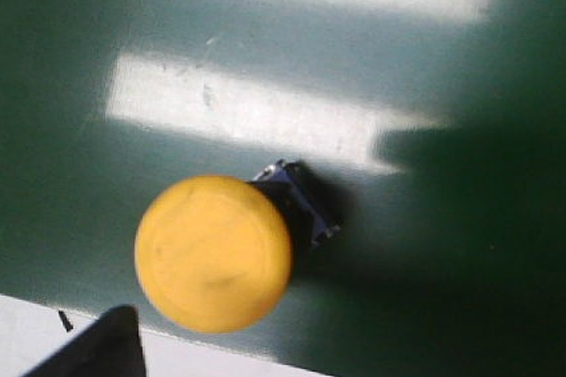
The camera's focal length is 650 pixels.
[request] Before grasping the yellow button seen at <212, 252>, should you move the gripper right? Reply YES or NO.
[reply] NO
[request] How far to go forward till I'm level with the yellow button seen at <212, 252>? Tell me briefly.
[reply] Close to 3.0 centimetres.
